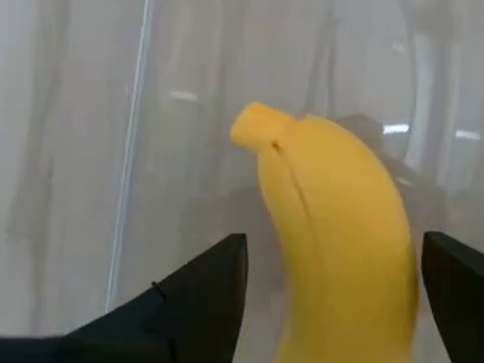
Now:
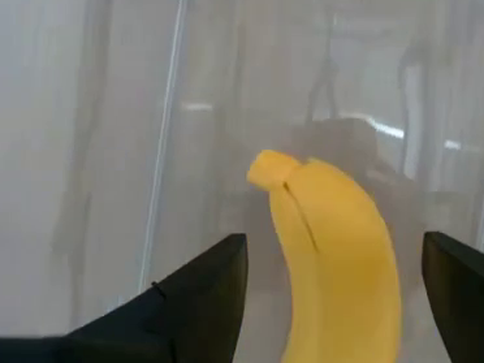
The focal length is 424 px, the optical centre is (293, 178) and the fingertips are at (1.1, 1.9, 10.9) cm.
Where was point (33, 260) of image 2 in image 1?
out of view
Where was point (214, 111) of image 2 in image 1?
[195, 101]
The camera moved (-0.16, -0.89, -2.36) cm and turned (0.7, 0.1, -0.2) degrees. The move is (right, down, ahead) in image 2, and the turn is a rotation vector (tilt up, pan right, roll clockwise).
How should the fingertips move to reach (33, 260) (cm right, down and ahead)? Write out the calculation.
Same point in image 1: out of view, so can't triangulate
Estimated depth ≈ 16.0 cm
Right of the camera ≈ -10.0 cm
Down from the camera ≈ 3.1 cm
From the fingertips = (right, down, depth) - fingertips = (-10.0, 3.1, 16.0) - (1.1, 1.9, 10.9) = (-11.1, 1.2, 5.1) cm
Between the fingers? no
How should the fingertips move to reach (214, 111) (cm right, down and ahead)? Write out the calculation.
Same point in image 1: (195, 101)
Lens distortion: small
Corrected for the turn = (195, 101) rotated by (-0.7, -0.1, 0.2) degrees = (195, 106)
Parallax in x = 195 - 214 = -19 px
Pixels from centre = 195 - 293 = -98 px
Depth = (focal length × move right - pixels from centre × move ahead) / parallax = (424 × (-0.16) - (-98) × (-2.36)) / (-19) = (-67.84 - 231.28) / (-19) = -299.12 / (-19) = 15.7 cm
Right of the camera = (x - centre x) × depth / focal length = (214 - 293) × 15.7 / 424 = -2.9 cm
Down from the camera = (y - centre y) × depth / focal length = (111 - 178) × 15.7 / 424 = -2.5 cm
From the fingertips = (right, down, depth) - fingertips = (-2.9, -2.5, 15.7) - (1.1, 1.9, 10.9) = (-4.0, -4.4, 4.8) cm
Between the fingers? no
